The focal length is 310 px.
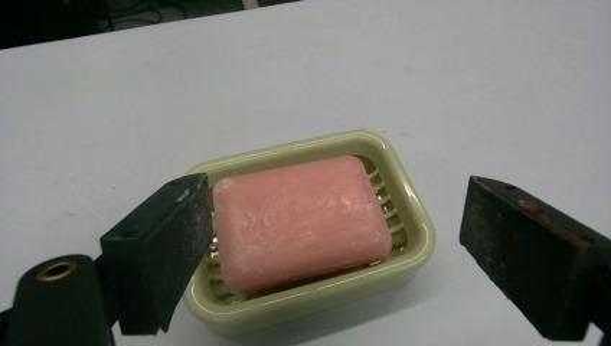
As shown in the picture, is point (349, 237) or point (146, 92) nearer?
point (349, 237)

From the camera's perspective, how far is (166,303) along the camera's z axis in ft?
0.23

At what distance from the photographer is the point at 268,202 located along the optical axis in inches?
5.63

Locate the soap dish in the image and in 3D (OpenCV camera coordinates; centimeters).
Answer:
(411, 248), at (5.1, 3.6, 15.1)

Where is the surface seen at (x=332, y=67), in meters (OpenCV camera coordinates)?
(0.022, -0.088, 0.260)

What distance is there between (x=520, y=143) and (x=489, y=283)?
0.363ft

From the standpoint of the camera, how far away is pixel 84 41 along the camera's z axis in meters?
0.27

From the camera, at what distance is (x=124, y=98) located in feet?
0.78

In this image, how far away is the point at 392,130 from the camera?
0.23 meters

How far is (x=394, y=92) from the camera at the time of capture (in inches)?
9.69

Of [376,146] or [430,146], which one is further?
[430,146]

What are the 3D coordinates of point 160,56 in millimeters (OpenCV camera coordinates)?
(-122, -98, 261)

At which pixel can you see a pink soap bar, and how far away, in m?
(299, 219), 0.140 m

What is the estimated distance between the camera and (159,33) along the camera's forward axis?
10.90 inches

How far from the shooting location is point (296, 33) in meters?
0.28

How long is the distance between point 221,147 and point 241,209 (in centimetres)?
8.7

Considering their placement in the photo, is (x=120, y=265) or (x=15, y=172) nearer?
(x=120, y=265)

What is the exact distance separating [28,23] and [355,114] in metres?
1.36
